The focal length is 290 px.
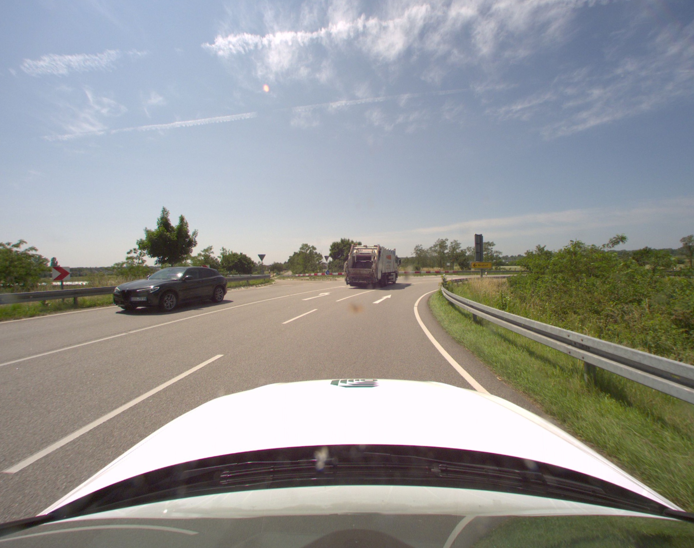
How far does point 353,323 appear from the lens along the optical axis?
834 cm

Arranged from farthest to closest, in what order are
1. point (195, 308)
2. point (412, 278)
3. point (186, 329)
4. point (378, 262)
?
point (412, 278), point (378, 262), point (195, 308), point (186, 329)

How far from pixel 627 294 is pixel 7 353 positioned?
44.8 feet

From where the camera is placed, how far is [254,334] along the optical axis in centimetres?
683

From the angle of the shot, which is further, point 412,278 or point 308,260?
point 308,260

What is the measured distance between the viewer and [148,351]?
553cm

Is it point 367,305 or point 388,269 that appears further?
point 388,269

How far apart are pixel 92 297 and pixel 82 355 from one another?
10304mm

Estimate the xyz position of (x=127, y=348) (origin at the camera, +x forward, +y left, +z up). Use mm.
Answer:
(5783, 4361, -1455)

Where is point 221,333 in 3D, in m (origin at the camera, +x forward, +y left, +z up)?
(7.14, 3.09, -1.45)

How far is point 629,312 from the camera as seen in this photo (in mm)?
5984

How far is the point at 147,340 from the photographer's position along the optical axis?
6291 mm

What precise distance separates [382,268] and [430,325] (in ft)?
54.3

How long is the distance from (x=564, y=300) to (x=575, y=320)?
6.20ft

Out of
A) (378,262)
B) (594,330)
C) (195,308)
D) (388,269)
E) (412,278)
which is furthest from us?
(412,278)

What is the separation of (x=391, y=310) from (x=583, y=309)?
5655 millimetres

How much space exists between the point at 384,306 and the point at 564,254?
9047 millimetres

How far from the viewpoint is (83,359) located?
508 centimetres

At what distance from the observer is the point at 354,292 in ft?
63.2

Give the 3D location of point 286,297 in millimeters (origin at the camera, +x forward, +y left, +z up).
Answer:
(15818, 3334, -1255)

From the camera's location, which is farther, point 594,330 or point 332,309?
point 332,309

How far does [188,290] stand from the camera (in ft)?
37.6

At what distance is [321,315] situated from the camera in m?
9.64
